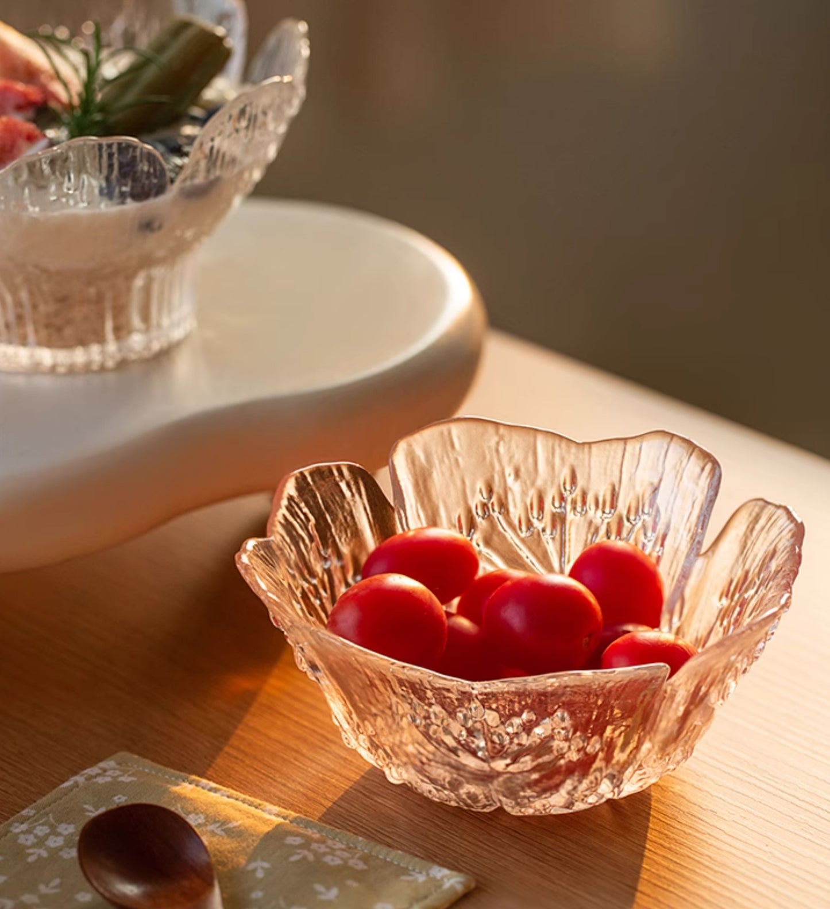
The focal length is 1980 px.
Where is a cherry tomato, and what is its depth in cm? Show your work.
Location: (543, 624)
Endpoints: (482, 622), (602, 625)
Apparent span = sqrt((602 - 482)**2 + (625 - 622)**2) = 120 px
Actual span ~ 3.0 cm
Depth = focal length * actual span / apparent span = 1980 * 3.0 / 120 = 49.5 cm
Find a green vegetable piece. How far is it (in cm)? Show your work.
Location: (165, 77)
Endpoints: (104, 133), (223, 28)
Apparent span = sqrt((223 - 104)**2 + (133 - 28)**2) = 159 px
Actual span ~ 5.0 cm
Depth = focal length * actual span / apparent span = 1980 * 5.0 / 159 = 62.3 cm
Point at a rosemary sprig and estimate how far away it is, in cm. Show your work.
Location: (90, 80)
Endpoints: (52, 31), (107, 131)
Apparent span = sqrt((107 - 52)**2 + (131 - 31)**2) = 114 px
Actual span ~ 3.5 cm
Depth = focal length * actual span / apparent span = 1980 * 3.5 / 114 = 60.8 cm
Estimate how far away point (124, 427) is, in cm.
57.0
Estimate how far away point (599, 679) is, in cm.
45.6
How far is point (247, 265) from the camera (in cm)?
71.4
